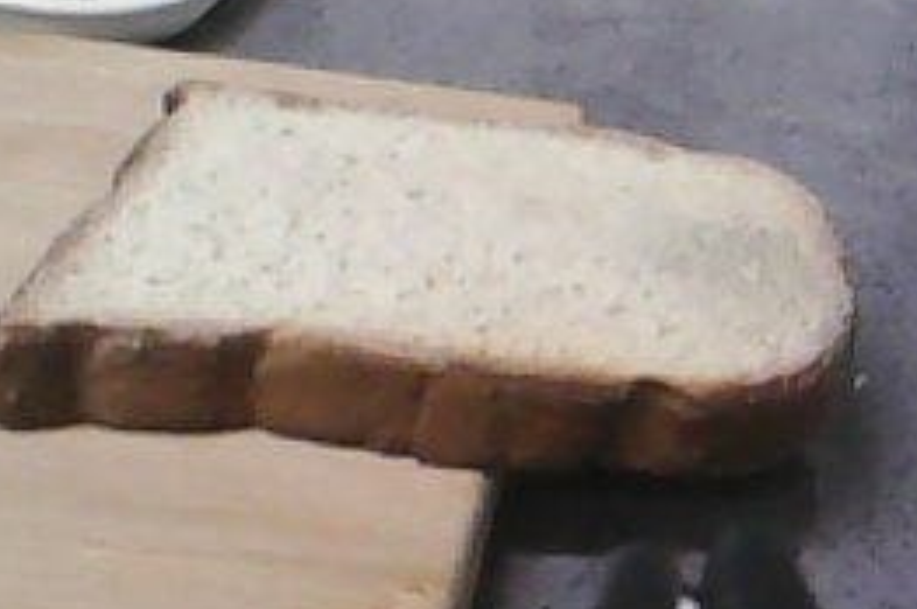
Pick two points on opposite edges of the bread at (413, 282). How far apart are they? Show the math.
Physical size ≈ 13.6 cm
Endpoints: (49, 250), (851, 321)
Apparent size = √((851 − 49)² + (321 − 250)²) = 805 px
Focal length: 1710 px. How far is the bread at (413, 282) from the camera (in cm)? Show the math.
Distance = focal length × physical size / apparent size = 1710 × 13.6 / 805 = 28.9 cm
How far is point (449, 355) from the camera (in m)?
0.27
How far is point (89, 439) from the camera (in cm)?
26.8
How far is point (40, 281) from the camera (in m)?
0.28
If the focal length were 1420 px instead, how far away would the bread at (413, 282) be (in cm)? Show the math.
Distance = focal length × physical size / apparent size = 1420 × 13.6 / 805 = 24.0 cm
